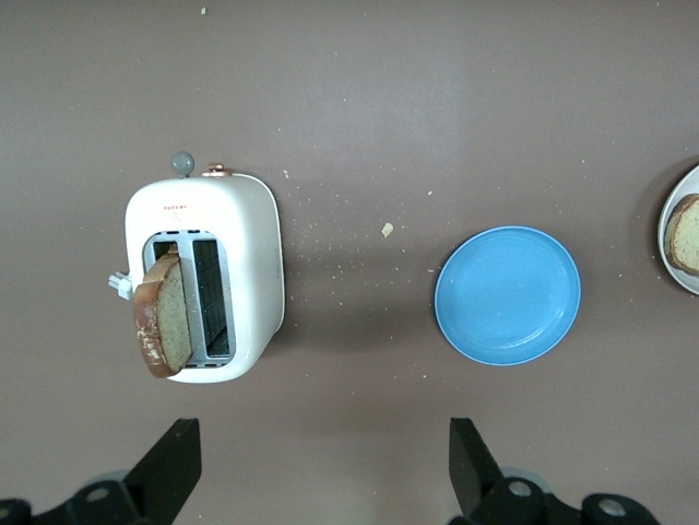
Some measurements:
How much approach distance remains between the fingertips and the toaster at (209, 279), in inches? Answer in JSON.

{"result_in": 12.3}

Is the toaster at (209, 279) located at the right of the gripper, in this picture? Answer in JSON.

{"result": false}

